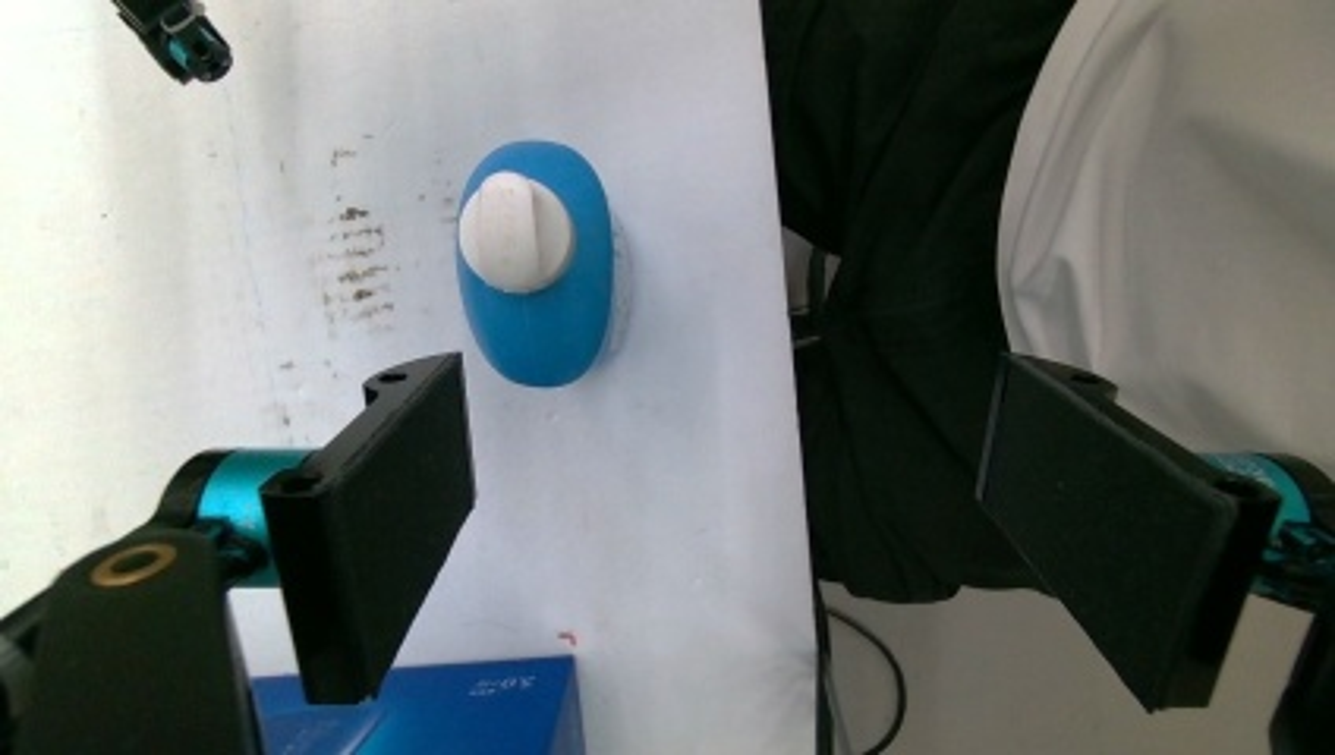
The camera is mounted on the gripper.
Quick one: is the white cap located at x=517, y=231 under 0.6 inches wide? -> no
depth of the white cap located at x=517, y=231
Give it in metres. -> approximately 0.19 metres
